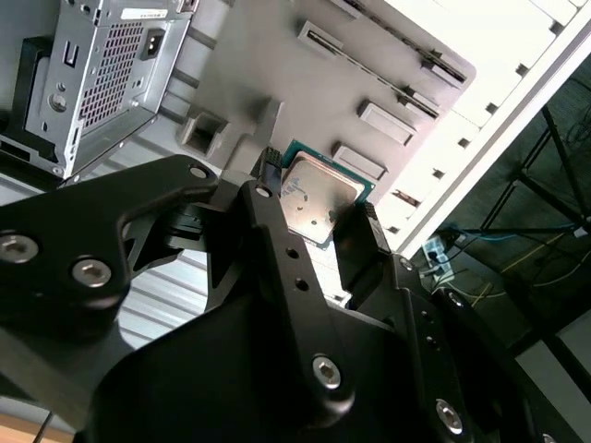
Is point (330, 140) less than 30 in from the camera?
Yes
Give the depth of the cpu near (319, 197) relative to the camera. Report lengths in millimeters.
146
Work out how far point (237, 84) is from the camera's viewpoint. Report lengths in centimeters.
34.0
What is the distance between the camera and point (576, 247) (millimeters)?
1413
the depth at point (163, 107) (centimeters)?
35.7
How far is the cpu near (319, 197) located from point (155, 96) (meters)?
0.264
